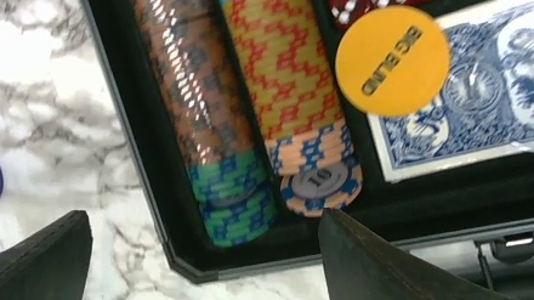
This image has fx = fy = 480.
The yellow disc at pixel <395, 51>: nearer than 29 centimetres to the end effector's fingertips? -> Yes
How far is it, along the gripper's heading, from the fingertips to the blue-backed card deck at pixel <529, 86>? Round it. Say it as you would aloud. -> Six centimetres
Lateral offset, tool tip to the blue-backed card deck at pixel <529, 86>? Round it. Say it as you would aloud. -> Thirteen centimetres to the right
